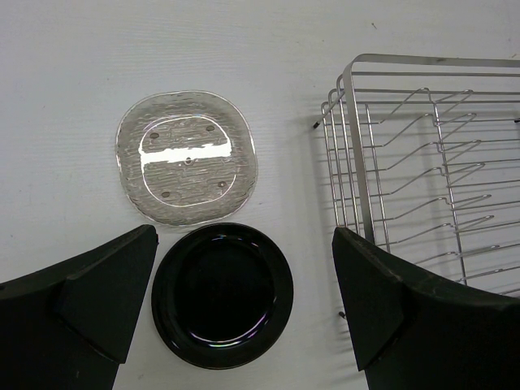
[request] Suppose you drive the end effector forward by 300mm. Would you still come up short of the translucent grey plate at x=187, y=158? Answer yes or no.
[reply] no
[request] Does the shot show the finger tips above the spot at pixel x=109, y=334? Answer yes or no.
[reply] yes
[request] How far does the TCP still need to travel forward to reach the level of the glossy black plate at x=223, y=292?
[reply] about 55mm
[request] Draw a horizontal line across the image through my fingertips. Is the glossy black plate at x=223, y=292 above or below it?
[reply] below
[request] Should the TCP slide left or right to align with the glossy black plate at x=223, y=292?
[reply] left
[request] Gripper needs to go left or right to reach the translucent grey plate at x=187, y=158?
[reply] left
